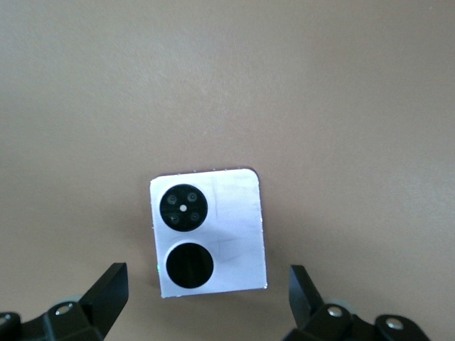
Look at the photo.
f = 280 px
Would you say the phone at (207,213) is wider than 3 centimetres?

yes

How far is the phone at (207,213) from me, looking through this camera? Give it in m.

0.191 metres

